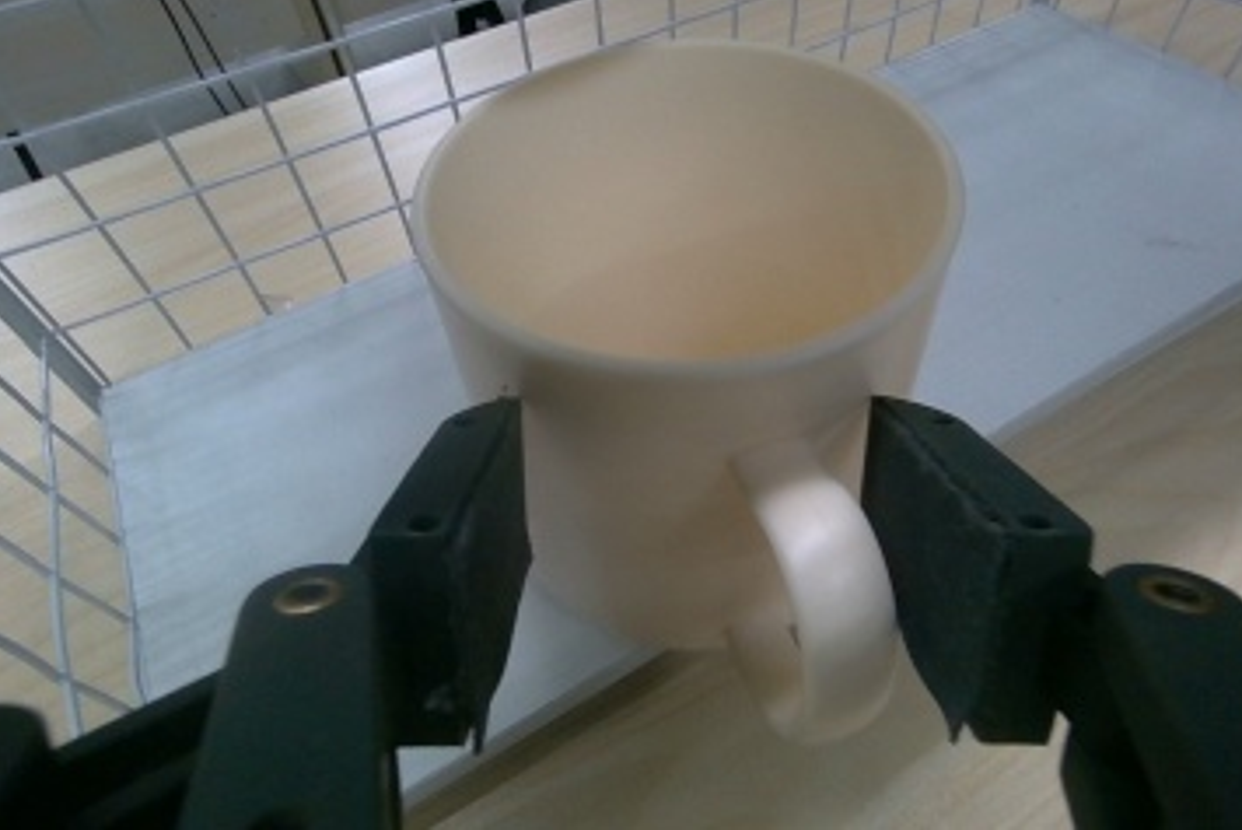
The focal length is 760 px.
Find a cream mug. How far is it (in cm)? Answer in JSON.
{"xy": [680, 383], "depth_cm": 8.8}
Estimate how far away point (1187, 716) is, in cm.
5.4
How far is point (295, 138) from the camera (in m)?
0.33
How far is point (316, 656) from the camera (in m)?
0.06
